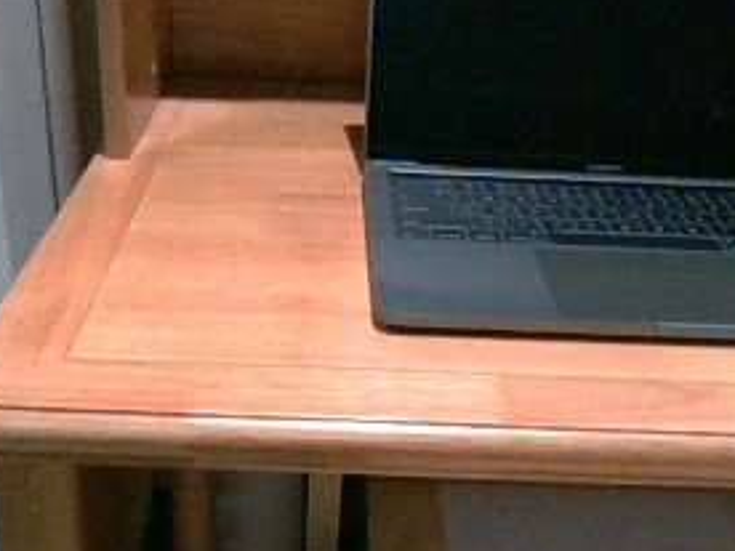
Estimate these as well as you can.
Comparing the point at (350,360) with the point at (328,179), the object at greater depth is the point at (328,179).
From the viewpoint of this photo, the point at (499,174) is 23.9 in away.
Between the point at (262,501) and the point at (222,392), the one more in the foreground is the point at (222,392).
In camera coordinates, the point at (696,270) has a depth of 19.8 in.
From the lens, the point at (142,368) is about 16.1 in away.
